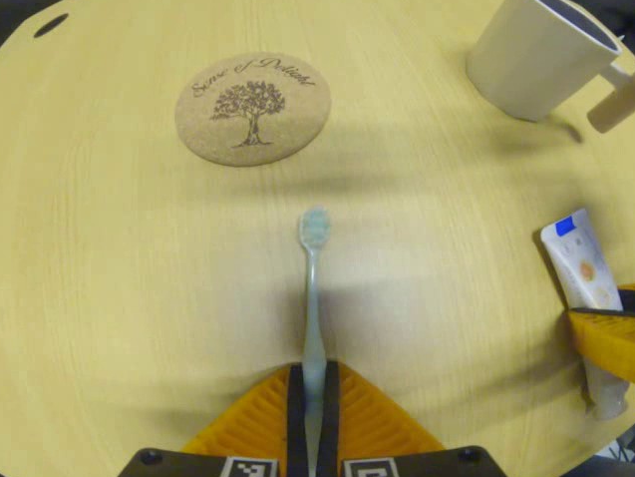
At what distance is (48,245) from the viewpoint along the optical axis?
0.148 metres

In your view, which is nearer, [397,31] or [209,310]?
[209,310]

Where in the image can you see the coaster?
[252,109]

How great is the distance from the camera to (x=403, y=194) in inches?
6.68

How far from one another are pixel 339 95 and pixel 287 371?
0.592ft

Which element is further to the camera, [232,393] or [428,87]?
[428,87]

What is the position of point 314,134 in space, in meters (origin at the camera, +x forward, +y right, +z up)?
(0.171, -0.002, 0.067)

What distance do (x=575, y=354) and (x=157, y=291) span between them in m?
0.272

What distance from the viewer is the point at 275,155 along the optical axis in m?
0.165

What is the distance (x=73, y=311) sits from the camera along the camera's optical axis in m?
0.140

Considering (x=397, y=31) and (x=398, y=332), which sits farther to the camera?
(x=397, y=31)

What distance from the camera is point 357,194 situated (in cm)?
16.7

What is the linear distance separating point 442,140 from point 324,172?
82 millimetres

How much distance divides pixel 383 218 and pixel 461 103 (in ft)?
0.401

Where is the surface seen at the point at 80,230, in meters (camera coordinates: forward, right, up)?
(0.152, -0.141, 0.006)

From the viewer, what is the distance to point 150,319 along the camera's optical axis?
0.144 meters

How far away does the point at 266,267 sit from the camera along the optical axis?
155 millimetres

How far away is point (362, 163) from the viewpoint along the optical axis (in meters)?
0.172
